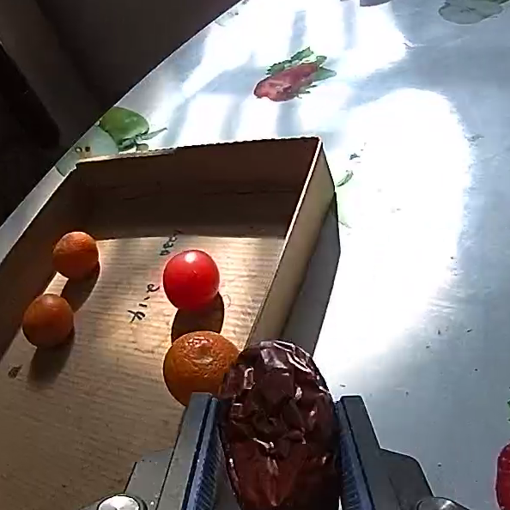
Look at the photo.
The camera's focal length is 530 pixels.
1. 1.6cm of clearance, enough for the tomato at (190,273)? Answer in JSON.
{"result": false}
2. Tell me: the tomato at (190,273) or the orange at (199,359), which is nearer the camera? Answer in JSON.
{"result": "orange"}
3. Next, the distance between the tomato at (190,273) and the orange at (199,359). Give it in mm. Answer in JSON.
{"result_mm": 58}
